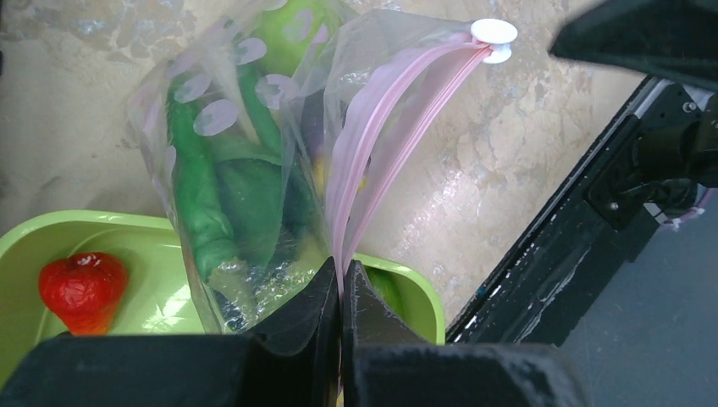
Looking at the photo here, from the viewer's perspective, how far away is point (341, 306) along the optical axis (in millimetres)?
104

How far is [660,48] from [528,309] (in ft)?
1.193

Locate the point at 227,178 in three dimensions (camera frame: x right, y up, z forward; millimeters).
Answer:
(-66, 13, 177)

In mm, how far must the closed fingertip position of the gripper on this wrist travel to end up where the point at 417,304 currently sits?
208

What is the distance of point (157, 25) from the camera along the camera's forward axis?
339 millimetres

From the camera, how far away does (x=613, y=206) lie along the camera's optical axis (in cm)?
44.4

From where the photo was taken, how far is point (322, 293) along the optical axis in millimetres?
104

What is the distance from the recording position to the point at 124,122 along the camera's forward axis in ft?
1.095

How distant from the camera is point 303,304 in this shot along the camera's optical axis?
0.096m

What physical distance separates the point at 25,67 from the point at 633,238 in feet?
2.198

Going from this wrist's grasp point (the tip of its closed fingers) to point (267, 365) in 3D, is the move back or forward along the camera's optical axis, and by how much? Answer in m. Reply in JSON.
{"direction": "back", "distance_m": 0.106}

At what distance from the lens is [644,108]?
456 millimetres

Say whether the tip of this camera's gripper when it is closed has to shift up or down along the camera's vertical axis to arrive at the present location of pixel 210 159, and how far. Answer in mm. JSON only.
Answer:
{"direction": "up", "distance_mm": 47}

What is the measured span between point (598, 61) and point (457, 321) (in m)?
0.341

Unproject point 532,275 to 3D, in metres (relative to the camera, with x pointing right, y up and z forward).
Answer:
(0.199, -0.083, 0.427)

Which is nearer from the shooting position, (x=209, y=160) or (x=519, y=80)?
(x=209, y=160)

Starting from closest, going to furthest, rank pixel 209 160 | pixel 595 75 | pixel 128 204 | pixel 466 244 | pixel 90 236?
pixel 209 160 → pixel 90 236 → pixel 128 204 → pixel 466 244 → pixel 595 75

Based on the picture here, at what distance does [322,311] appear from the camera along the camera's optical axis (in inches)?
3.61

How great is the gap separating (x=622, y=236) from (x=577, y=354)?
156mm

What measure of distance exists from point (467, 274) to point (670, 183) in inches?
11.46

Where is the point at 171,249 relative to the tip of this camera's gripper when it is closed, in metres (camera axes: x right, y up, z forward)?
(-0.173, -0.017, 0.193)

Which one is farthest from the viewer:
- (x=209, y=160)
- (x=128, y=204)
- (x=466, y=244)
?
(x=466, y=244)

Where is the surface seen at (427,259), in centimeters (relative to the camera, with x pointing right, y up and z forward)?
(7.0, -5.9, 40.3)

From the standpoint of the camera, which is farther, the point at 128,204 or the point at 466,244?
the point at 466,244

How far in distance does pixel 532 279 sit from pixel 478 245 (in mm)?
80

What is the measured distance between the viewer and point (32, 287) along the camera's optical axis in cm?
28.3

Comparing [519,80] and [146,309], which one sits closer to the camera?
[146,309]
